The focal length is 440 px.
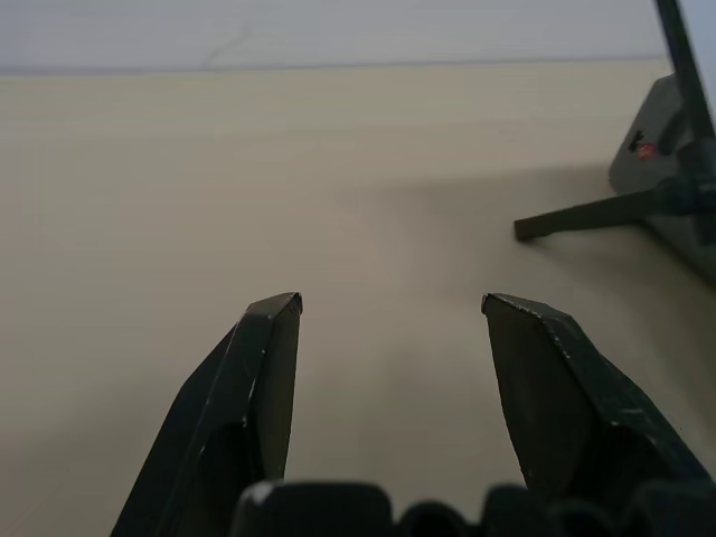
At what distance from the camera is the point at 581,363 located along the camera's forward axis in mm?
68

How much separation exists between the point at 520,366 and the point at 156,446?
2.46 inches

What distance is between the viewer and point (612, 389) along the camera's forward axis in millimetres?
64

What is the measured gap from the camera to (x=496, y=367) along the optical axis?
95 mm

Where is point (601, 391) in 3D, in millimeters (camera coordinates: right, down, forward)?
(35, 18, 63)

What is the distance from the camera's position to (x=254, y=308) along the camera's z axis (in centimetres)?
8.1

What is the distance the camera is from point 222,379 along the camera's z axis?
0.07 m

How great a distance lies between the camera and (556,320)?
76 mm

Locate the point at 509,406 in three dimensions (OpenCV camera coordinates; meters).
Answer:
(0.030, 0.027, 0.086)

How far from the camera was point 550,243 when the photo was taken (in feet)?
0.74

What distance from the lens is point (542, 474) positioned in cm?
7.3

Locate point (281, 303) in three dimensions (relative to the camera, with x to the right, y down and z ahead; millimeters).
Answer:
(-15, 6, 85)

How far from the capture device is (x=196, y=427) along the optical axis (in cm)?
6.0
